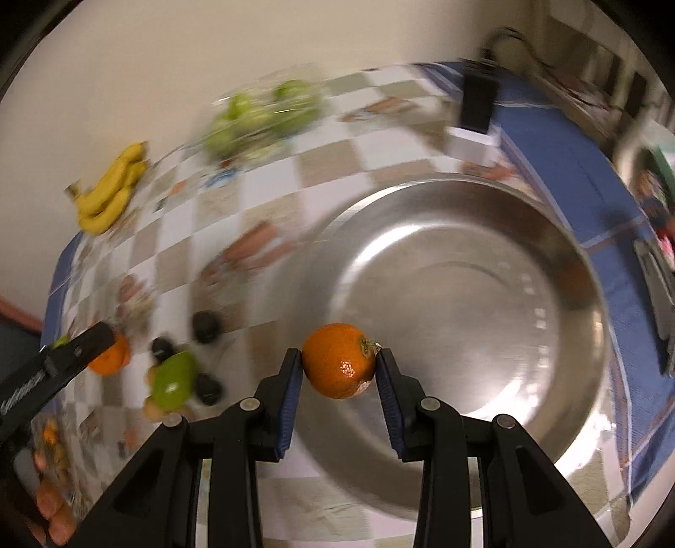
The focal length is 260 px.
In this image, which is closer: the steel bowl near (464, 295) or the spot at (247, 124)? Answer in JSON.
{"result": "steel bowl near (464, 295)"}
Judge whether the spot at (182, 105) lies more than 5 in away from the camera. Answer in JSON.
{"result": true}
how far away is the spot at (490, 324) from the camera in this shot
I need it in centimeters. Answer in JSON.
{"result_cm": 15.9}
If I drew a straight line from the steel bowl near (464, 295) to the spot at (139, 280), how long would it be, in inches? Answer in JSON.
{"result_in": 14.0}
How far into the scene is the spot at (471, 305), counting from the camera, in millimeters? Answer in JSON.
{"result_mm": 167}
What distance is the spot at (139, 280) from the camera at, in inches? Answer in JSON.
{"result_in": 10.3}
